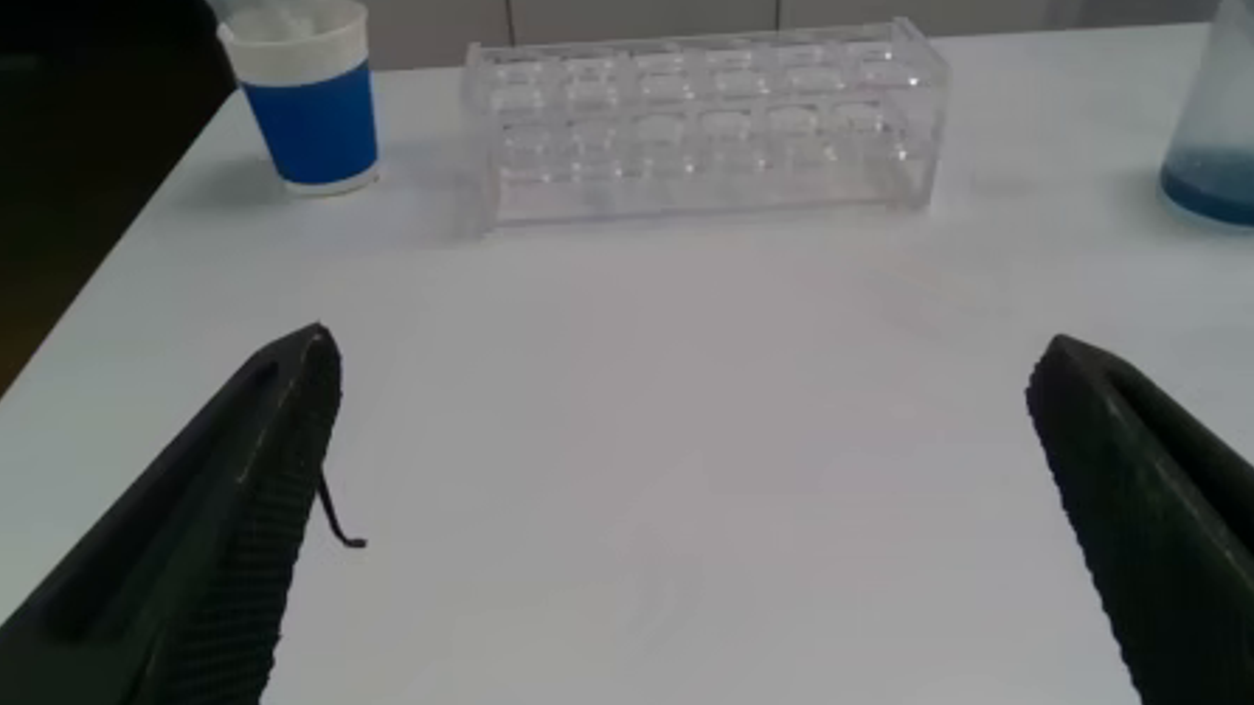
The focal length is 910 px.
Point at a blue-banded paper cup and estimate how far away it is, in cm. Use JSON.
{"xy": [307, 74], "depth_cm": 47.0}
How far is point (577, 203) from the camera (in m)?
0.477
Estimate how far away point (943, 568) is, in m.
0.301
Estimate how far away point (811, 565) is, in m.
0.304
